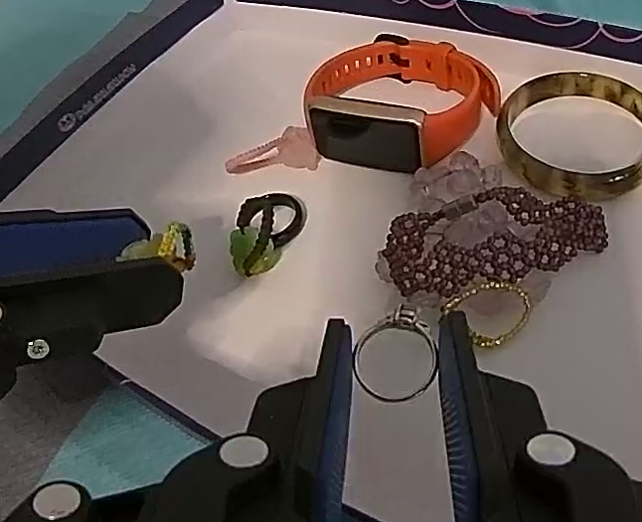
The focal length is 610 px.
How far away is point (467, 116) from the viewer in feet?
0.652

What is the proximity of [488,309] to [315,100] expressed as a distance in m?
0.094

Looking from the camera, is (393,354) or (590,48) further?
(590,48)

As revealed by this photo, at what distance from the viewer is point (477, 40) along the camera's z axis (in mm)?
228

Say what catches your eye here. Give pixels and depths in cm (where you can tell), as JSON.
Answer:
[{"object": "brown mottled bangle", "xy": [582, 136]}, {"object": "purple beaded bracelet", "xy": [493, 251]}, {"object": "silver ring", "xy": [394, 362]}, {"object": "orange smartwatch", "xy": [389, 121], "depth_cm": 19.3}, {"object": "gold ring", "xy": [493, 320]}, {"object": "green bead", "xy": [264, 236], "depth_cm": 18.9}]

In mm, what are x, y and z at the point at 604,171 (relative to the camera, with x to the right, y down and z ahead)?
(96, -29, 189)

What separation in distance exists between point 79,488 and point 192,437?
0.301ft

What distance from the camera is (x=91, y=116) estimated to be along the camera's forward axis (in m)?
0.249

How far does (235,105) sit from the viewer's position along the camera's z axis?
10.13 inches

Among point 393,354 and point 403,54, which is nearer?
point 393,354

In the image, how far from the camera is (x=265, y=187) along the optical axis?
0.220 metres

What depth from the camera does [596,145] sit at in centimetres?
19.7

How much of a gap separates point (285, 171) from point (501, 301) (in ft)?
0.322

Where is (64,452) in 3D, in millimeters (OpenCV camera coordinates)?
(-80, 61, 171)

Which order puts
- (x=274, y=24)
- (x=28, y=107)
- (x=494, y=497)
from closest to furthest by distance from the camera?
(x=494, y=497) → (x=274, y=24) → (x=28, y=107)

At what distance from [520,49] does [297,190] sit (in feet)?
0.342

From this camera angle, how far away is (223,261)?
203 millimetres

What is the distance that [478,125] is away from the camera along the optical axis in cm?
21.3
